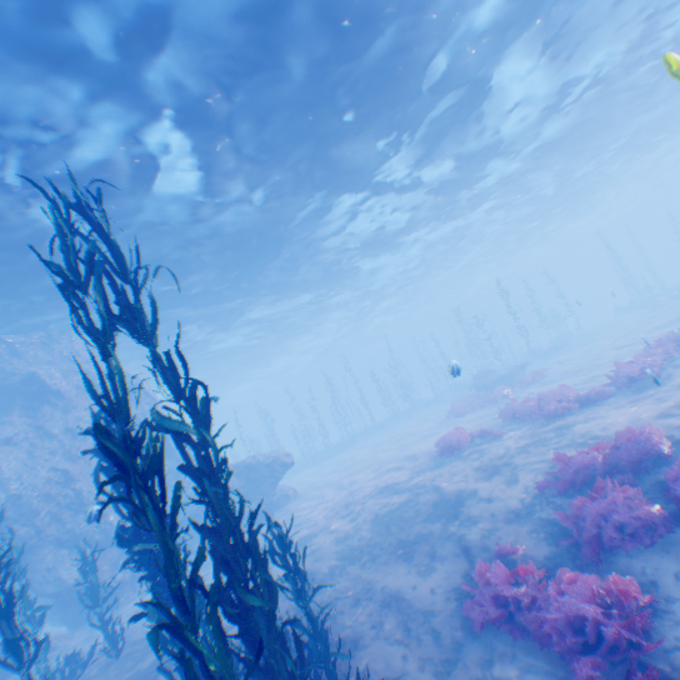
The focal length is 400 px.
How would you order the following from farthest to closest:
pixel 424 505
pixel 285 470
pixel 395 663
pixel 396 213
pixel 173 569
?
pixel 285 470, pixel 396 213, pixel 424 505, pixel 395 663, pixel 173 569

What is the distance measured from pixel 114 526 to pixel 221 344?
20.5 meters

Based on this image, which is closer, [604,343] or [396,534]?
[396,534]

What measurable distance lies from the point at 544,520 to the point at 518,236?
43595 mm

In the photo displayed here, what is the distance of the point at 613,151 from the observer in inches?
1214

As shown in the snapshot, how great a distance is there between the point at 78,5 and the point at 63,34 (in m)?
0.73

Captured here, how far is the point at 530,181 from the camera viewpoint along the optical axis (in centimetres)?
2937

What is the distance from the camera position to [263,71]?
446 inches

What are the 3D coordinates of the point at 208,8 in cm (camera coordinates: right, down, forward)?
(-297, -754, 920)

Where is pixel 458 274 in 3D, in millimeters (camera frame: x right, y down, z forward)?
(15430, -8498, 51276)

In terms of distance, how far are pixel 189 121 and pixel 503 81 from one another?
12.8 metres

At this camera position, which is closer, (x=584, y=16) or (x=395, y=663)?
(x=395, y=663)

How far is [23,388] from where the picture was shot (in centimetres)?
1765

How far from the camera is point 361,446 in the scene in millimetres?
30619

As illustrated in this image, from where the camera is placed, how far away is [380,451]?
23.7m

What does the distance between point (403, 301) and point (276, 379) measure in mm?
29583

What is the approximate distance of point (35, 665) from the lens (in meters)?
12.9

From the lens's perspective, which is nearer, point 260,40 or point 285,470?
point 260,40

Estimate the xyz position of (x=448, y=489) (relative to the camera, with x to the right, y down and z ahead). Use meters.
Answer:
(3.14, 4.30, 11.41)

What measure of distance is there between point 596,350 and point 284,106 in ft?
73.5

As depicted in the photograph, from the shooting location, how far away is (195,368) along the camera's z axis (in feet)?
130

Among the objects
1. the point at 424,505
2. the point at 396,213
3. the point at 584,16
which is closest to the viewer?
the point at 424,505

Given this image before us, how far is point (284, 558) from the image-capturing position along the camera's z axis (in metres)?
7.10
